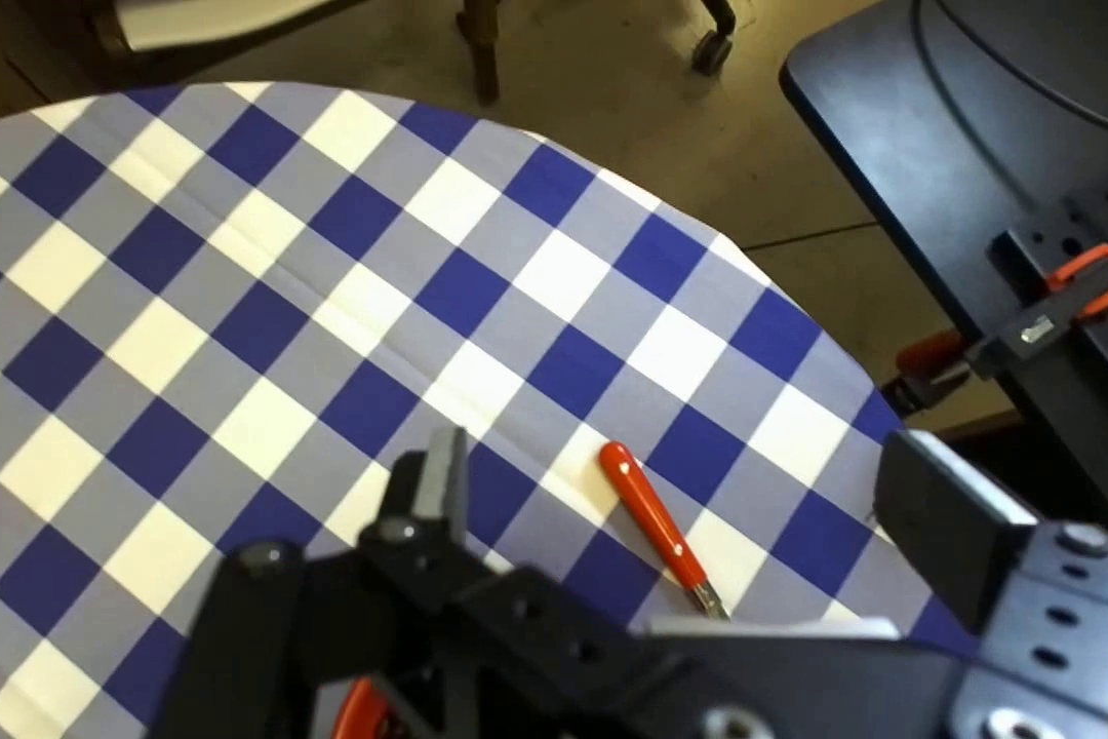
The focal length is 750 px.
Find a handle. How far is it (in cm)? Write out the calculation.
Position in the image: (621, 468)
Edge pixels: (606, 445), (695, 587)
Size in the image = √((695 - 606)² + (587 - 445)²) = 168 px
True size ≈ 8.8 cm
Depth = focal length × true size / size in the image = 750 × 8.8 / 168 = 39.3 cm
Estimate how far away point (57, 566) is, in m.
0.409
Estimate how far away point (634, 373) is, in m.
0.438
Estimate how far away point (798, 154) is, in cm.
132.4
